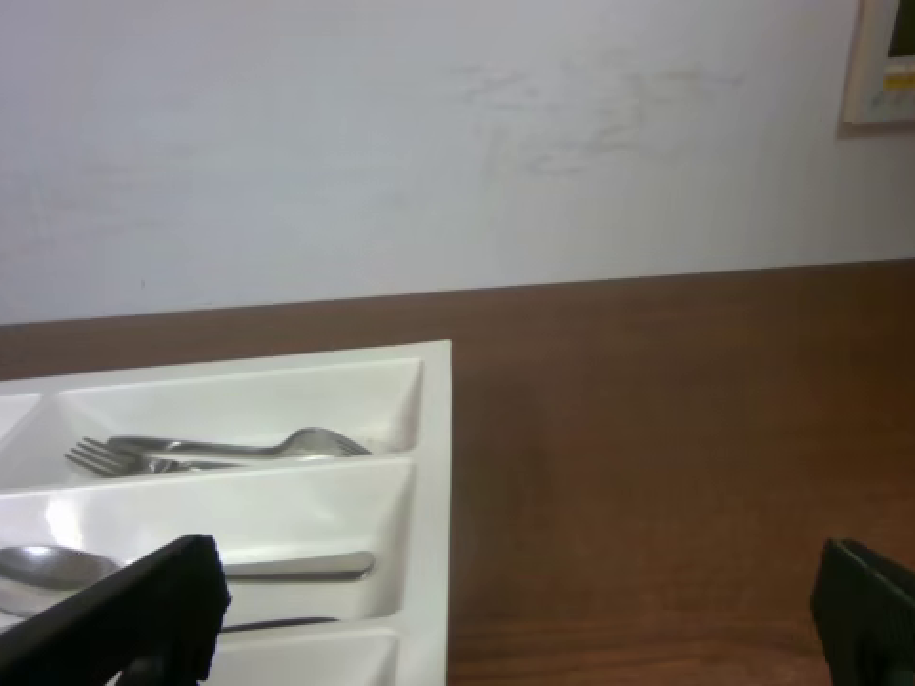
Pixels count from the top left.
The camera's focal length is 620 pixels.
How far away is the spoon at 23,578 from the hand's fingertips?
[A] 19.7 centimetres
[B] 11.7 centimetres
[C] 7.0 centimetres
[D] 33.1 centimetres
D
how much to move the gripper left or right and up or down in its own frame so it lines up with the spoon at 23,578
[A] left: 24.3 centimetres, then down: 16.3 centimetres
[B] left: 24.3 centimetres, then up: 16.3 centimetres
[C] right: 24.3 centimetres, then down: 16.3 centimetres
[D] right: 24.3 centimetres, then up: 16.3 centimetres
A
